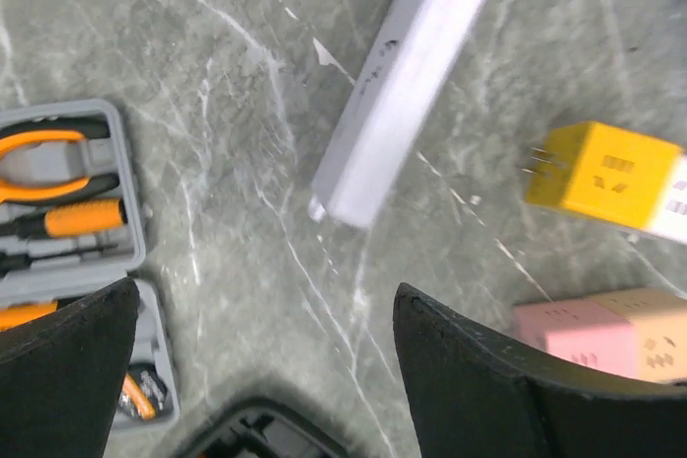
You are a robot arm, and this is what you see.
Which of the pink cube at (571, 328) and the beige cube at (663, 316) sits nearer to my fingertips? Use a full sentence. Of the pink cube at (571, 328) and the beige cube at (663, 316), the one closer to the gripper's fingertips is the pink cube.
